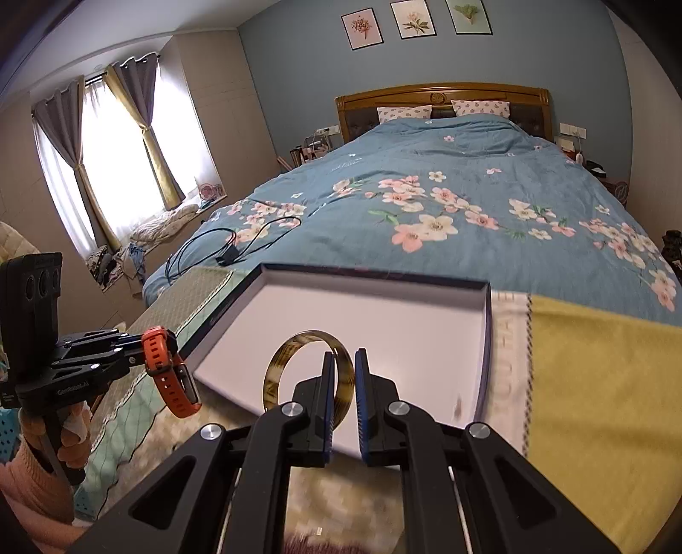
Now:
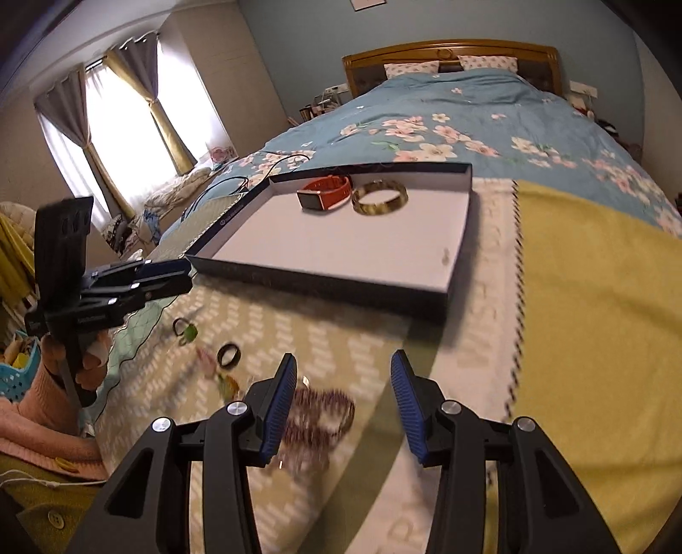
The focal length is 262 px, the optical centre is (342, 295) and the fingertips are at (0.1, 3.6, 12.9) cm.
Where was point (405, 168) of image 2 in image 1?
[415, 280]
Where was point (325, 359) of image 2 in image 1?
[342, 515]
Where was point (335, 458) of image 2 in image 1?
out of view
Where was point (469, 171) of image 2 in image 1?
[485, 289]
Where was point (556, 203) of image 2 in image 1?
[569, 322]
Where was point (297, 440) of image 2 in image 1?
out of view
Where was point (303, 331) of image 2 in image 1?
[316, 484]
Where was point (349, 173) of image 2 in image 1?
[352, 275]
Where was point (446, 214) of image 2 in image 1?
[459, 346]
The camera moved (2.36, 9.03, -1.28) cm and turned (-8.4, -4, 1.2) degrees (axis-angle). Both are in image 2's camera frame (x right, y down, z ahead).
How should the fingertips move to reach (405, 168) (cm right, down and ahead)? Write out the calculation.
Match in image 1: (415, 280)
Lens distortion: too large to triangulate
Estimated depth ≈ 27.2 cm
Right of the camera ≈ 7.2 cm
Down from the camera ≈ -14.6 cm
From the fingertips = (right, down, depth) - fingertips = (7.2, -14.6, 27.2) - (0.1, 3.6, 12.9) = (7.1, -18.2, 14.3) cm
If I closed now, would that point be between the fingertips? no
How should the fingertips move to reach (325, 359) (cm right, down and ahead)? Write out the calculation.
Match in image 1: (342, 515)
Lens distortion: too large to triangulate
Estimated depth ≈ 16.8 cm
Right of the camera = (x - centre x) · depth / focal length = (325 - 342) · 16.8 / 262 = -1.1 cm
Down from the camera = (y - centre y) · depth / focal length = (359 - 295) · 16.8 / 262 = 4.1 cm
From the fingertips = (right, down, depth) - fingertips = (-1.1, 4.1, 16.8) - (0.1, 3.6, 12.9) = (-1.2, 0.5, 3.9) cm
If I closed now, would that point be between the fingertips? no
